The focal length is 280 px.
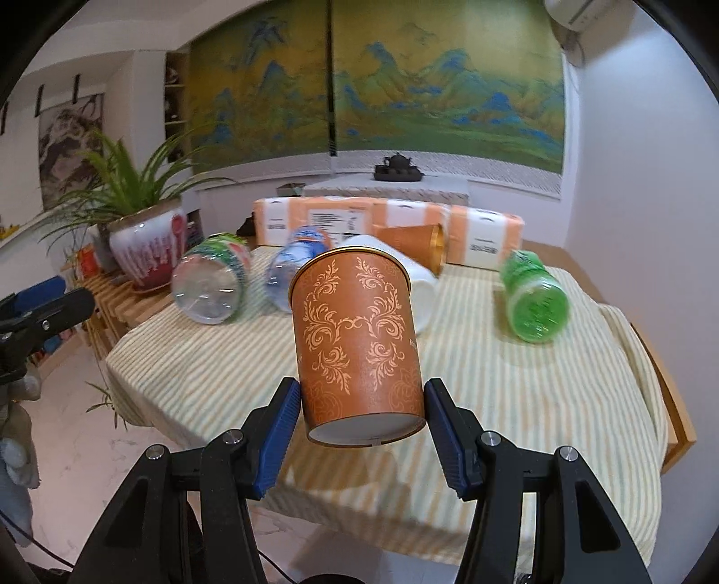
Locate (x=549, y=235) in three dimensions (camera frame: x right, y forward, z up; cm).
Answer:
(119.9, 142.2, 48.1)

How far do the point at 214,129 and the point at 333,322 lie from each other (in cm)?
256.5

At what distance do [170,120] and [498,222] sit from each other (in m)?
2.851

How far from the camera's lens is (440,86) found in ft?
3.895

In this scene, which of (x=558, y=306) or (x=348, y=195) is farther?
(x=348, y=195)

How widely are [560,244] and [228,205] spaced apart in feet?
8.496

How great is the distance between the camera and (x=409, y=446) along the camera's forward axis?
0.531 feet

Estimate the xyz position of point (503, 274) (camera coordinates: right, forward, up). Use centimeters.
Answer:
(17.3, 30.3, 4.5)

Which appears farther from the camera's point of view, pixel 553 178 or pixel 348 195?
pixel 553 178

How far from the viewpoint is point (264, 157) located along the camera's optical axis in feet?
5.820

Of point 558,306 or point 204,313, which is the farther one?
point 204,313

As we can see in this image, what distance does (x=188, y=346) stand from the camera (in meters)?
0.246

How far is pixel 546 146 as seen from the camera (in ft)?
3.765

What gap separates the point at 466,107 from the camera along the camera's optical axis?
121.0 cm

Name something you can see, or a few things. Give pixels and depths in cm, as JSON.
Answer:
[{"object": "green bottle", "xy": [535, 299], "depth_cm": 22.0}, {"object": "striped tablecloth", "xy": [225, 369], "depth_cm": 22.1}, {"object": "orange paper cup", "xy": [357, 346], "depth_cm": 10.8}]

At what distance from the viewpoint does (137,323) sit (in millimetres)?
334

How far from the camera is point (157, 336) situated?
257mm

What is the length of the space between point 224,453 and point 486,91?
184.2cm
